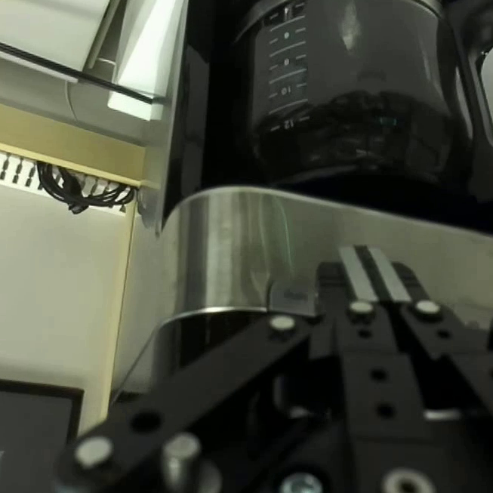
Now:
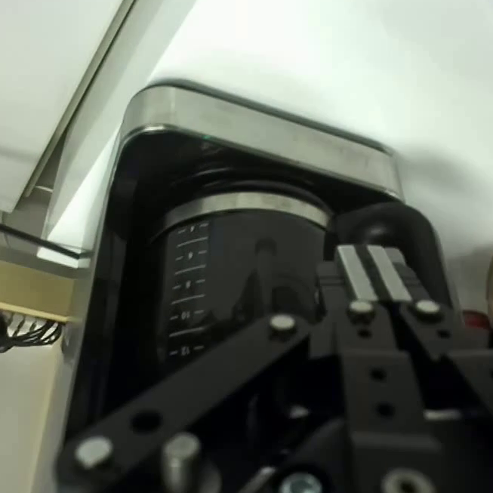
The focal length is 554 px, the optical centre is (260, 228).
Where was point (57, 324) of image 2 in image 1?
[130, 188]
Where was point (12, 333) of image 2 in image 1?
[87, 193]
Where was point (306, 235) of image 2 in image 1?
[415, 15]
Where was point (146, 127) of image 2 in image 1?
out of view
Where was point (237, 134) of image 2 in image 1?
out of view
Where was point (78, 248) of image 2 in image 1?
[151, 94]
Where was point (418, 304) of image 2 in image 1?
on the gripper
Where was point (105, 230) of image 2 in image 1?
[186, 23]
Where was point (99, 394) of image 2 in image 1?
[192, 177]
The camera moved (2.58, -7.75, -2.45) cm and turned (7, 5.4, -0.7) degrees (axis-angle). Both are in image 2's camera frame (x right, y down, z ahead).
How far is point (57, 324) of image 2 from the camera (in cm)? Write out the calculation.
In image 1: (130, 188)
Lens distortion: small
With the camera's turn undone = (130, 188) rotated by (-7, -5.4, 0.7) degrees = (74, 254)
Shift in y = 254 - 324 = -70 px
Pixels from centre = 254 - 228 = 26 px
Depth = (focal length · move down - pixels from centre · move ahead) / shift = (554 · (-7.75) - 26 · (-2.45)) / (-70) = (-4293.5 - (-63.7)) / (-70) = -4229.8 / (-70) = 60.4 cm
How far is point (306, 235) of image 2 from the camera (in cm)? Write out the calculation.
In image 1: (415, 15)
Lens distortion: small
With the camera's turn undone = (415, 15) rotated by (-7, -5.4, 0.7) degrees = (357, 95)
Shift in y = 95 - 235 = -140 px
Pixels from centre = 95 - 228 = -133 px
Depth = (focal length · move down - pixels from centre · move ahead) / shift = (554 · (-7.75) - (-133) · (-2.45)) / (-140) = (-4293.5 - 325.85) / (-140) = -4619.35 / (-140) = 33.0 cm
